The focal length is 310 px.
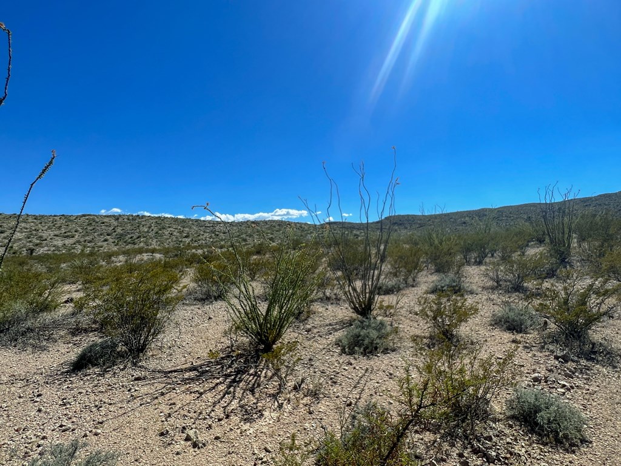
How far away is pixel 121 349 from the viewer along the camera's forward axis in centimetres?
464

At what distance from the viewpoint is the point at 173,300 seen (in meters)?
5.21

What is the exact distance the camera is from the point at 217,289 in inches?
305

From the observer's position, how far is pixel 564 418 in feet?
8.98

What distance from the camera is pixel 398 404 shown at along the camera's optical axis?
10.7ft

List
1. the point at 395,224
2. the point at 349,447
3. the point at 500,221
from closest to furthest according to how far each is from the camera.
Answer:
1. the point at 349,447
2. the point at 500,221
3. the point at 395,224

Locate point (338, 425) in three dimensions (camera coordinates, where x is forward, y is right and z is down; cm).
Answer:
(299, 28, 189)

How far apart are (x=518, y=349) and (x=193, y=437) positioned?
4.35 m

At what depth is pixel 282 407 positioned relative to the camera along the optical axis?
336cm

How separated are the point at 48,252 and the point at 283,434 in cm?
2074

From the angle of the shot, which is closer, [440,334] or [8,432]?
[8,432]

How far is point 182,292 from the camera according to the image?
812 centimetres

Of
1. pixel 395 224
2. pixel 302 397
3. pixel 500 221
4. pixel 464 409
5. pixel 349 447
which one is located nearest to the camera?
pixel 349 447

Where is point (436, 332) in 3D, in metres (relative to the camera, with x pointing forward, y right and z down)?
(4.99, 2.07, 1.63)

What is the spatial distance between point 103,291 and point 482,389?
218 inches

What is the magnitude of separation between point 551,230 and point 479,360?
10210mm

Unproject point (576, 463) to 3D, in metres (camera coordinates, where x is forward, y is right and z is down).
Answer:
(2.38, 2.08, 1.80)

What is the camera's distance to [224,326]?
5.85m

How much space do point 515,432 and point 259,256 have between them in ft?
29.3

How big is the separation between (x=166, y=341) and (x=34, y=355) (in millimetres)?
1913

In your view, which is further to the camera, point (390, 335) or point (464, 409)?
point (390, 335)

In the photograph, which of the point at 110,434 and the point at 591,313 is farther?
the point at 591,313

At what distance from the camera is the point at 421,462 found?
2455 mm
